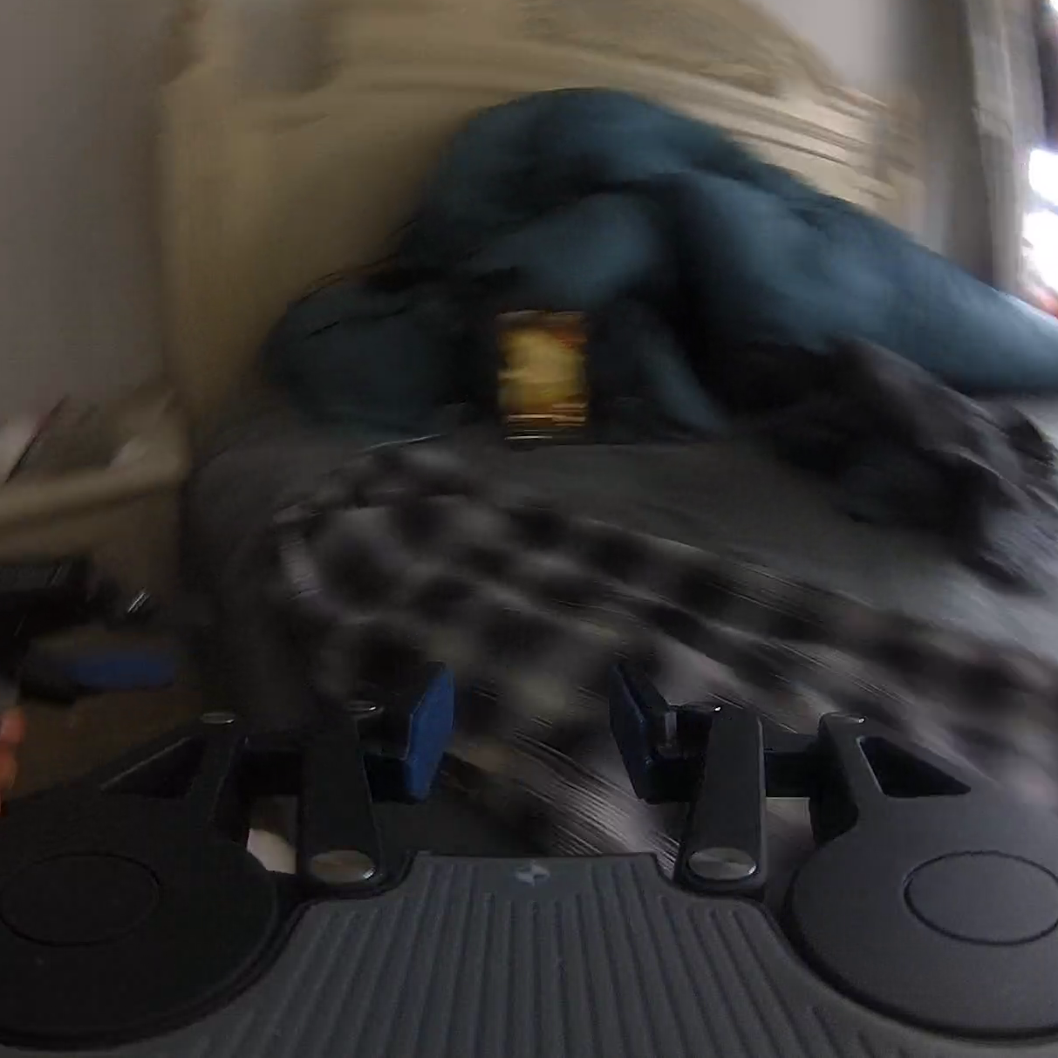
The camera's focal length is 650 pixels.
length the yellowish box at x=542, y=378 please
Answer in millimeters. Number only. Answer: 135
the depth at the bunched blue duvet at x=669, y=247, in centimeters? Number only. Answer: 74.5
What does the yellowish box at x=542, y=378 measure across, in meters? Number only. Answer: 0.093
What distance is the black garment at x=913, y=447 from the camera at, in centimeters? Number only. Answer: 50.7
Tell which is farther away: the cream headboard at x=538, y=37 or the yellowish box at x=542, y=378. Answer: cream headboard
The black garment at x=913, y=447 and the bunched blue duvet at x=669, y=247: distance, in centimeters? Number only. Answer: 40.1
